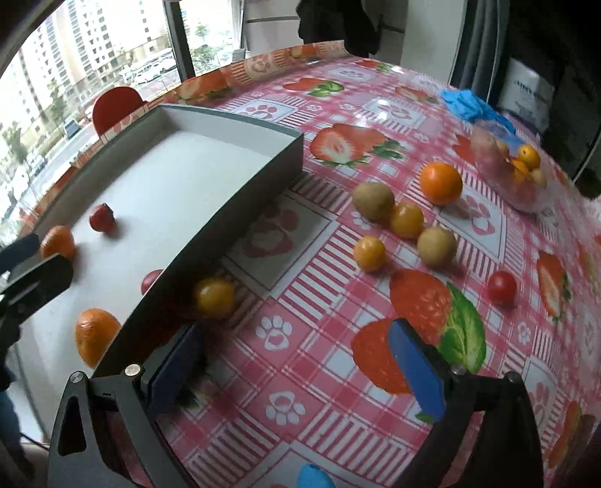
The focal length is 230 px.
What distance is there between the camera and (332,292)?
125 millimetres

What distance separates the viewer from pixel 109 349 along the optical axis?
7.8 cm

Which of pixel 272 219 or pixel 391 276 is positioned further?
pixel 272 219

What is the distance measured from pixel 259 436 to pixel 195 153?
0.742 ft

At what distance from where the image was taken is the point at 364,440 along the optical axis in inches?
3.33

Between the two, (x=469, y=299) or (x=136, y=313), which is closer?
(x=136, y=313)

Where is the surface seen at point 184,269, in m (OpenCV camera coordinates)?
(-0.058, 0.006, 0.111)

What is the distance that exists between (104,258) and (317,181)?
17.9 cm

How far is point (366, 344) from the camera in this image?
11.0cm

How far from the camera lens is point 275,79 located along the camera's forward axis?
29.5 centimetres

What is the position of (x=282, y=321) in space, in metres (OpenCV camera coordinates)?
(-0.007, 0.034, 0.118)

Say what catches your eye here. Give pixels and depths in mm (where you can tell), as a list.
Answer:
- red tomato (503, 286)
- clear plastic bag (500, 169)
- box wall (240, 214): 133 mm
- yellow fruit (215, 297): 108 mm

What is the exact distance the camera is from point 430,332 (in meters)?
0.110

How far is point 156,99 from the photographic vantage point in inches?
8.21

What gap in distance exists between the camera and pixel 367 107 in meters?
0.234

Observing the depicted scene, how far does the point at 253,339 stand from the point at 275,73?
405 mm

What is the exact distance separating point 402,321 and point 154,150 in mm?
273

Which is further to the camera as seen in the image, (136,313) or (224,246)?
(224,246)
